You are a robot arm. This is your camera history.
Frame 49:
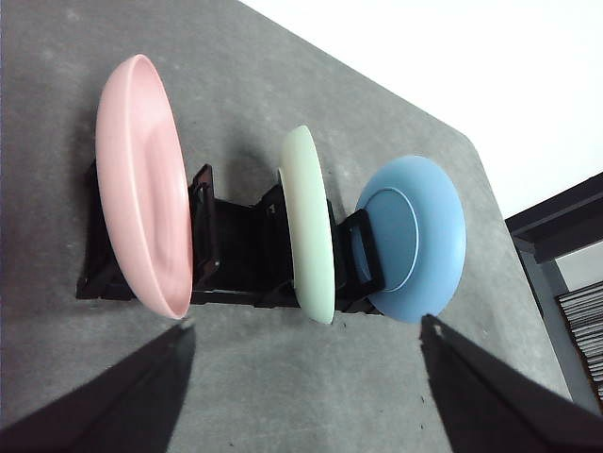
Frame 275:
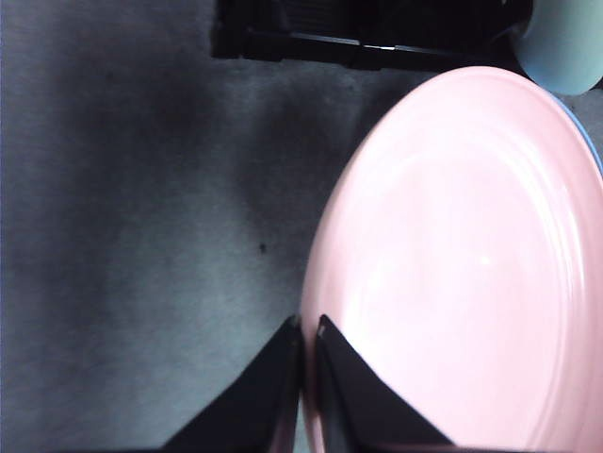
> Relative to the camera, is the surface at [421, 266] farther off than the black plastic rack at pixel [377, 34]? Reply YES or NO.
NO
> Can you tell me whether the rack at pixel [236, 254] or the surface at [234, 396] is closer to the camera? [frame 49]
the surface at [234, 396]
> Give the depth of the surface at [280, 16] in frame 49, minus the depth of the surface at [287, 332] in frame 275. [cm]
64.1 cm
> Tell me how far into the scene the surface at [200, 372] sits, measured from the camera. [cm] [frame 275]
23.5 cm
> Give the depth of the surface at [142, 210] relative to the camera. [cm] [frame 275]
23.0 cm
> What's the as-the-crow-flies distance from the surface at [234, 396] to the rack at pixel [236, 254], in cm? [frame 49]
14.4 cm
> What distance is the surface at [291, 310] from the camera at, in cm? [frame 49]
49.1 cm
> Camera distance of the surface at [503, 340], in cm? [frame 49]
78.9 cm
